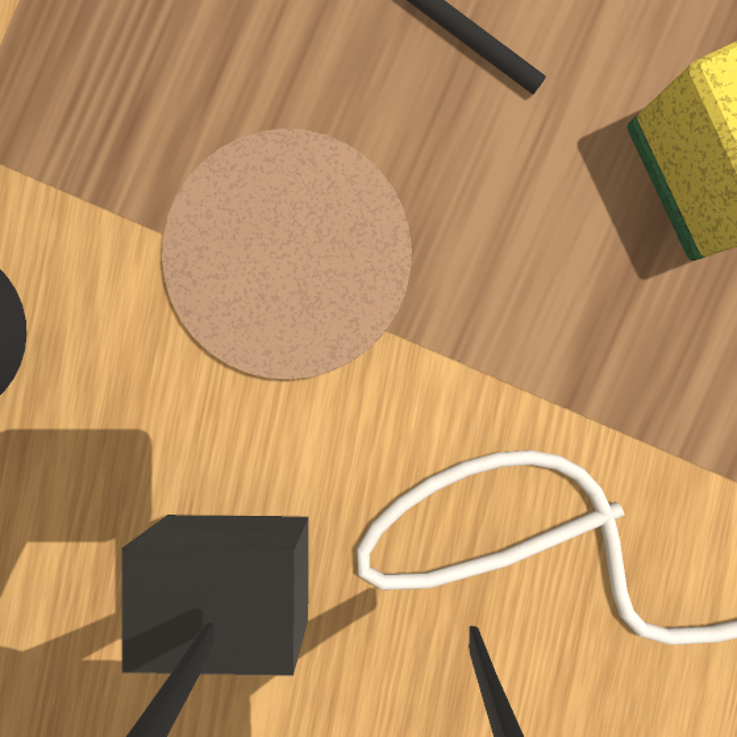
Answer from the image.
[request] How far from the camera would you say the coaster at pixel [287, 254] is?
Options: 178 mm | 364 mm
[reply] 178 mm
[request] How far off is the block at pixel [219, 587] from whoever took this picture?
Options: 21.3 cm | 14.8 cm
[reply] 14.8 cm
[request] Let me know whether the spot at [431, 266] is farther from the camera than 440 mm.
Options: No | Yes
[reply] No
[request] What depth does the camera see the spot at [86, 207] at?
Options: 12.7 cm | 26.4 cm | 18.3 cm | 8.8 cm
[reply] 18.3 cm
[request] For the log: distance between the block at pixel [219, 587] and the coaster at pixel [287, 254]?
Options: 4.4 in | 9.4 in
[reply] 4.4 in
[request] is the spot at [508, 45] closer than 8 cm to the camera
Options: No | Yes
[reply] No
